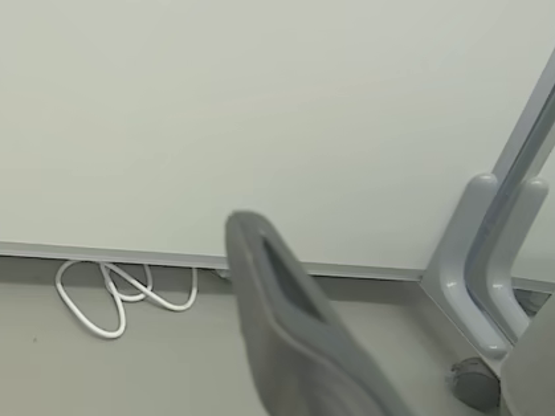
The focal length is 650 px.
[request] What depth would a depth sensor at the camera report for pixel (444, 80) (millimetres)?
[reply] 830 mm.
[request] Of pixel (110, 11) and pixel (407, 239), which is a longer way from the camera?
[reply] Pixel (407, 239).
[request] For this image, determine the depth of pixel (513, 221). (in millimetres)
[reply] 987 mm.
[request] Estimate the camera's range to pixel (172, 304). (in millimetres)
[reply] 885 mm.
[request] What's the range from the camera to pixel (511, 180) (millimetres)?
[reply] 959 mm.
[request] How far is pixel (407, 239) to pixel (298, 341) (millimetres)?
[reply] 900 mm.
